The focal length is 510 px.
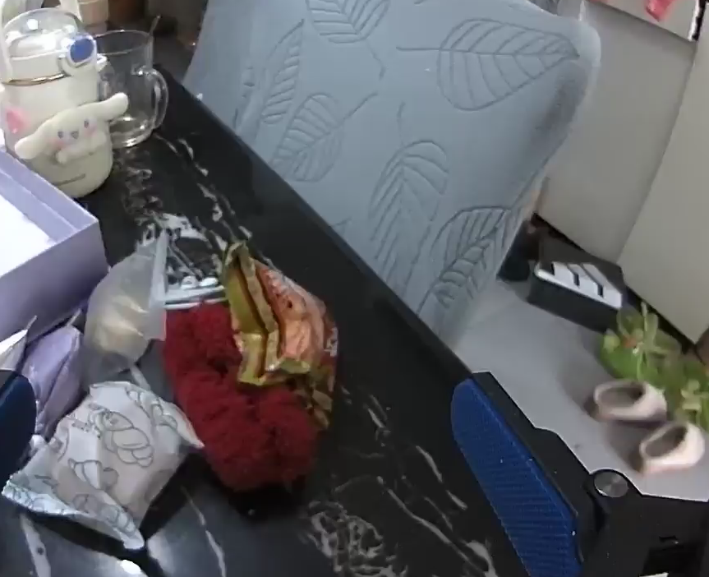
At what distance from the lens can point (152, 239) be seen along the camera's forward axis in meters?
0.371

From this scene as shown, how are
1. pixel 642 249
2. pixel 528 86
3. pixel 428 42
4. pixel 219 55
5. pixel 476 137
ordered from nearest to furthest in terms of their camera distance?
pixel 528 86 < pixel 476 137 < pixel 428 42 < pixel 219 55 < pixel 642 249

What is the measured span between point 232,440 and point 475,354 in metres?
1.190

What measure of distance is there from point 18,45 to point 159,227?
0.188m

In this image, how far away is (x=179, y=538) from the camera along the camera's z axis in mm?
215

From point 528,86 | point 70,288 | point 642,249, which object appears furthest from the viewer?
point 642,249

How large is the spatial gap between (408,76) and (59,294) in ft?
1.189

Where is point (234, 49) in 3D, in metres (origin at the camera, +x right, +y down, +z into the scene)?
(-0.219, -0.459, 0.876)

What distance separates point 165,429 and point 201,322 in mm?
58

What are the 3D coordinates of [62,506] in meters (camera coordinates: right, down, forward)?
(-0.125, 0.104, 0.186)

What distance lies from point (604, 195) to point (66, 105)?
5.002 feet

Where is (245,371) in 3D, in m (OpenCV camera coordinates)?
(-0.048, 0.038, 0.223)

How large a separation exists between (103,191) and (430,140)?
29.9 centimetres

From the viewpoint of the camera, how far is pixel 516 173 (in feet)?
1.251

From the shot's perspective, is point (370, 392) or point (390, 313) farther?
point (390, 313)

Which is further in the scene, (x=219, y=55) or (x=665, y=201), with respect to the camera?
(x=665, y=201)

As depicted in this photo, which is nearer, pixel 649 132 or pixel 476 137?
pixel 476 137

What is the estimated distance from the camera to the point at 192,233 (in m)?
0.382

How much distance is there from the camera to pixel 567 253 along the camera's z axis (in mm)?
1526

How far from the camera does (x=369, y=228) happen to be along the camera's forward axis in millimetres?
486

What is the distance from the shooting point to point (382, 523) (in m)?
0.239

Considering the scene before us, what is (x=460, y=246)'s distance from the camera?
0.424 meters

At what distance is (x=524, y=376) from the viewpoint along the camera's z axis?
4.232 feet
